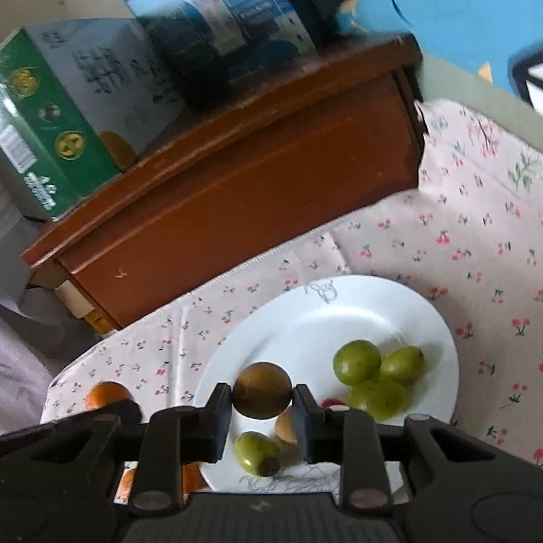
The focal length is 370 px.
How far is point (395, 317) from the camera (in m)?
0.260
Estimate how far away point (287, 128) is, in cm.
32.0
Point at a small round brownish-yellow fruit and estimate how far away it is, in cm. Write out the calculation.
Position in the image: (263, 387)
Opposite edges: (262, 362), (262, 419)
Apparent size = 419 − 362 = 57 px
True size ≈ 2.2 cm
Depth = focal length × true size / apparent size = 370 × 2.2 / 57 = 14.3 cm
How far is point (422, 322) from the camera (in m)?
0.240
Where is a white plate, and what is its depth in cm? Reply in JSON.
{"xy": [298, 331], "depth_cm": 30.5}
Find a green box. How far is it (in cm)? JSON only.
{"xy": [74, 98], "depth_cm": 27.4}
